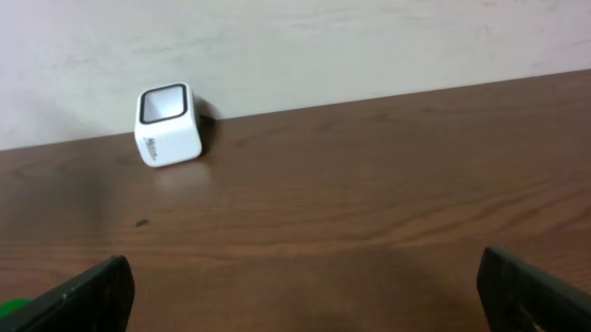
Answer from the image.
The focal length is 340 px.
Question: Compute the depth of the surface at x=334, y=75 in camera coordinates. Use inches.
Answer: About 22.8 inches.

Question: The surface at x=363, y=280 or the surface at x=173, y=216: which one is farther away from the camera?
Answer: The surface at x=173, y=216.

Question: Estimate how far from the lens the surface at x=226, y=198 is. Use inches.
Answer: About 16.6 inches.

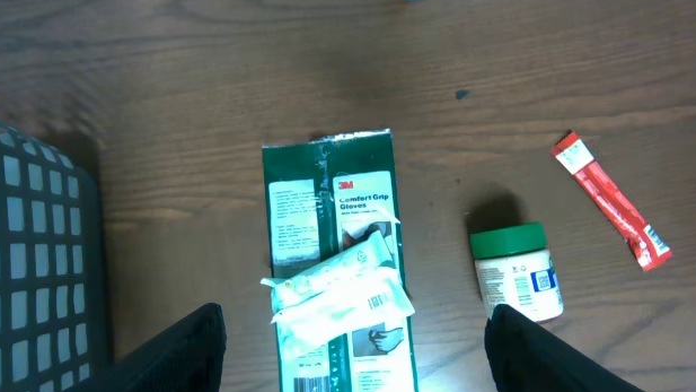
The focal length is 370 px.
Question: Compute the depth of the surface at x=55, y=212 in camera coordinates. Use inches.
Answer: About 12.6 inches.

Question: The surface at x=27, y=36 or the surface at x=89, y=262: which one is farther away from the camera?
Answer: The surface at x=27, y=36.

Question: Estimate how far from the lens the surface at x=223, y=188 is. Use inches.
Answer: About 15.7 inches.

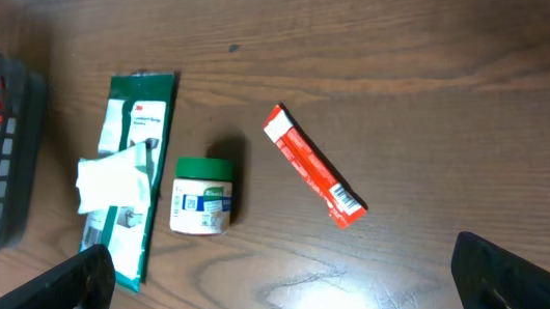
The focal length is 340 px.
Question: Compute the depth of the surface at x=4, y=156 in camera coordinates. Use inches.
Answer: About 21.8 inches.

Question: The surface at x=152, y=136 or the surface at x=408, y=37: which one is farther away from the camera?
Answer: The surface at x=152, y=136.

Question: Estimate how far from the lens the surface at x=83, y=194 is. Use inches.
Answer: About 19.0 inches.

